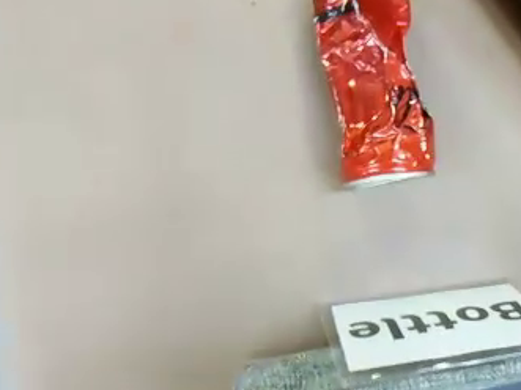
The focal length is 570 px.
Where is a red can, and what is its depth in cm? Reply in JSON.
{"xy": [375, 74], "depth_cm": 28.6}
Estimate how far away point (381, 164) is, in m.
0.284
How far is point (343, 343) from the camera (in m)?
0.290
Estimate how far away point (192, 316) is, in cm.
31.4
